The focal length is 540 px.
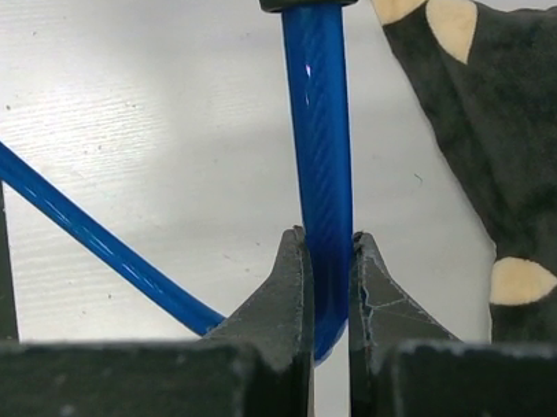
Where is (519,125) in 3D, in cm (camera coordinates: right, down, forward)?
(15.8, -5.4, 33.3)

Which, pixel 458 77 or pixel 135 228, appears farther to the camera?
pixel 135 228

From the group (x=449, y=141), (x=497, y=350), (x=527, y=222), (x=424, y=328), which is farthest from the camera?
(x=449, y=141)

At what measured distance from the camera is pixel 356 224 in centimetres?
41.5

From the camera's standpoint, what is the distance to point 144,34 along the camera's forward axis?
16.65 inches

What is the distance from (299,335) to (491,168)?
324 millimetres

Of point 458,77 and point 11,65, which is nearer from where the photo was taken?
point 458,77

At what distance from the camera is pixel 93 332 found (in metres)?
0.399

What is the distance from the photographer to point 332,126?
10.8cm

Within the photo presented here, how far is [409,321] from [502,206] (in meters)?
0.316

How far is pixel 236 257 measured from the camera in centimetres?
40.9

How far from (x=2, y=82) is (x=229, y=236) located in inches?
7.96

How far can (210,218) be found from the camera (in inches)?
16.18

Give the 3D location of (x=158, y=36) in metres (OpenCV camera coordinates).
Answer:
(-0.093, -0.134, 0.424)

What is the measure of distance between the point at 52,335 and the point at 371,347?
0.374 meters

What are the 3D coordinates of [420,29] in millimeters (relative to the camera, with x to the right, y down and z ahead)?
(108, -137, 394)

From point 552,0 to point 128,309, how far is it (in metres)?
0.436

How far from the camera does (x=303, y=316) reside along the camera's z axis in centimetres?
8.9

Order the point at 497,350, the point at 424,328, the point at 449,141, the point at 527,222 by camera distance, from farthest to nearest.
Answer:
the point at 449,141, the point at 527,222, the point at 424,328, the point at 497,350

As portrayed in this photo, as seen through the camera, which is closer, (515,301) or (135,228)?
(515,301)

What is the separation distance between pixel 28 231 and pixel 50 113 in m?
0.088

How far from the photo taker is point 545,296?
1.090 ft

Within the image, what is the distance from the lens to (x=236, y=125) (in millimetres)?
419
